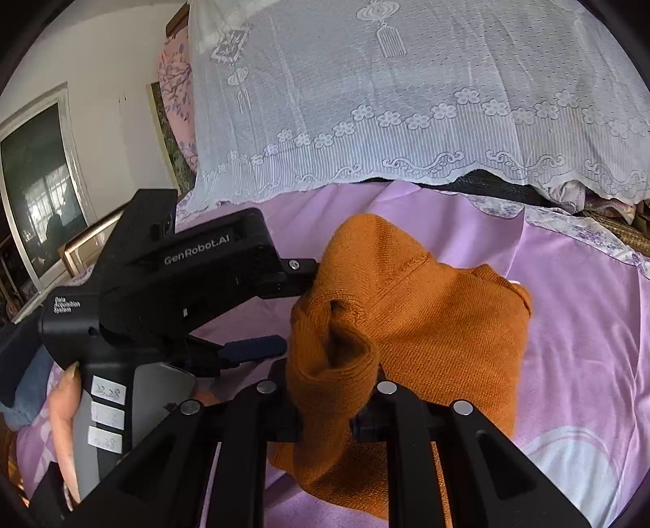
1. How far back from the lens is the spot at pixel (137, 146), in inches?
39.1
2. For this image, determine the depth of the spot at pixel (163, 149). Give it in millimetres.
1135
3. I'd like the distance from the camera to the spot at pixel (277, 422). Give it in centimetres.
6.9
